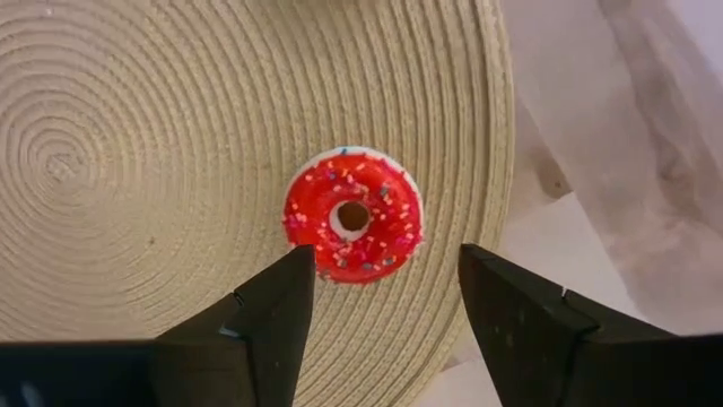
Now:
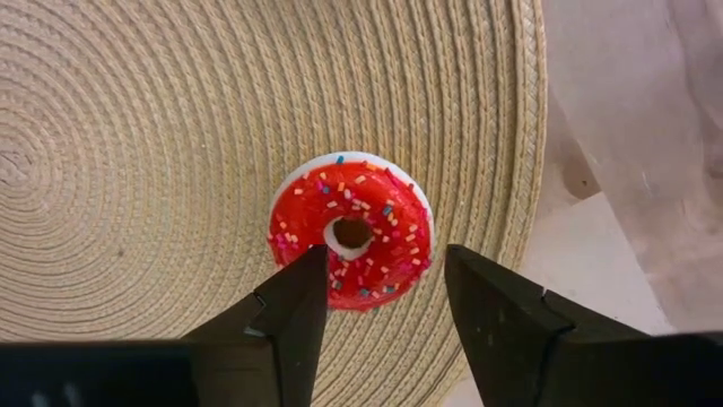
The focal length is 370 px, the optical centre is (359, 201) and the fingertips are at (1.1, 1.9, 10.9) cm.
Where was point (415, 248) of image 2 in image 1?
[408, 223]
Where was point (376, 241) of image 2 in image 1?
[375, 220]
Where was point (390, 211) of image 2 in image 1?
[386, 193]
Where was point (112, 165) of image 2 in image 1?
[149, 164]
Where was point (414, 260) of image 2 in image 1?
[408, 235]
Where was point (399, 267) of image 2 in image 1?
[395, 241]
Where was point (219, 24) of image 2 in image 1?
[243, 45]
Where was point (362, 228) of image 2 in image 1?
[362, 212]
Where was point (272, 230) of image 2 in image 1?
[286, 212]
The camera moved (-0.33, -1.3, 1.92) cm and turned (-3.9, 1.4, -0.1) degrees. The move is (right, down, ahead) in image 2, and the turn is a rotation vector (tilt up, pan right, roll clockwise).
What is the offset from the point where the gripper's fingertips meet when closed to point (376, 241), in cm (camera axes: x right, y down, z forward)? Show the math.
In image 1: (375, 220)
Lens distortion: small
Corrected for the turn = (375, 220) rotated by (3.9, -1.4, 0.1) degrees = (366, 195)
Shift in y = 195 - 241 = -46 px
Pixels from centre = 195 - 201 = -6 px
Depth = (focal length * move down - pixels from centre * move ahead) / shift = (370 * (-1.3) - (-6) * 1.92) / (-46) = (-481 - (-11.52)) / (-46) = -469.48 / (-46) = 10.2 cm
Right of the camera = (x - centre x) * depth / focal length = (376 - 359) * 10.2 / 370 = 0.5 cm
Down from the camera = (y - centre y) * depth / focal length = (241 - 201) * 10.2 / 370 = 1.1 cm
From the fingertips = (right, down, depth) - fingertips = (0.5, 1.1, 10.2) - (1.1, 1.9, 10.9) = (-0.6, -0.8, -0.7) cm
Is that point where the fingertips would close? yes
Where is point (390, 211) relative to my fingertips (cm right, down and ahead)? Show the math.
In image 1: (386, 193)
Lens distortion: small
Corrected for the turn = (386, 193) rotated by (3.9, -1.4, 0.1) degrees = (377, 168)
Shift in y = 168 - 211 = -43 px
Pixels from centre = 168 - 201 = -33 px
Depth = (focal length * move down - pixels from centre * move ahead) / shift = (370 * (-1.3) - (-33) * 1.92) / (-43) = (-481 - (-63.36)) / (-43) = -417.64 / (-43) = 9.7 cm
Right of the camera = (x - centre x) * depth / focal length = (390 - 359) * 9.7 / 370 = 0.8 cm
Down from the camera = (y - centre y) * depth / focal length = (211 - 201) * 9.7 / 370 = 0.3 cm
From the fingertips = (right, down, depth) - fingertips = (0.8, 0.3, 9.7) - (1.1, 1.9, 10.9) = (-0.3, -1.6, -1.2) cm
Is that point where the fingertips would close? no
